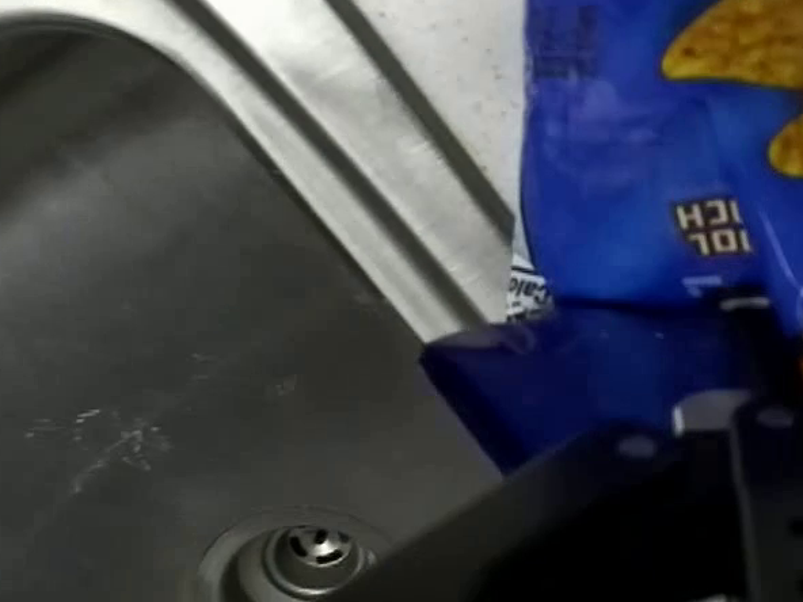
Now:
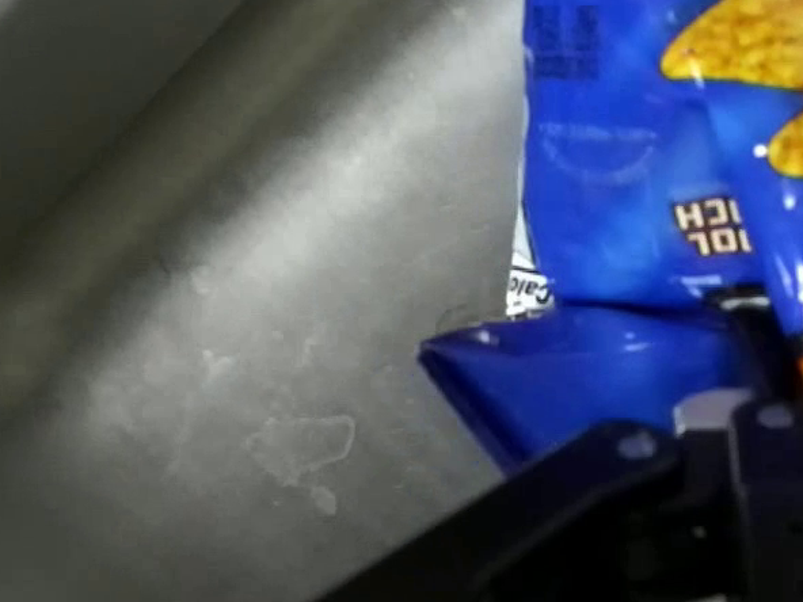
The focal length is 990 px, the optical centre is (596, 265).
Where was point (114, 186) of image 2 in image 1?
out of view
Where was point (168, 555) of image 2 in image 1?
out of view
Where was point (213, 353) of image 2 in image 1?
out of view
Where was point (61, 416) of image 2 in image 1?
out of view
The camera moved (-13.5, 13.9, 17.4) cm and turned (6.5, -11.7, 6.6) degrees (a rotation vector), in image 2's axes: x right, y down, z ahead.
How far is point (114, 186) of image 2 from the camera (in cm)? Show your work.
Match in image 1: out of view, so can't triangulate
Estimated depth: about 29.7 cm
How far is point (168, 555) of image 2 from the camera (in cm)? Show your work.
Match in image 1: out of view, so can't triangulate
Estimated depth: about 32.6 cm
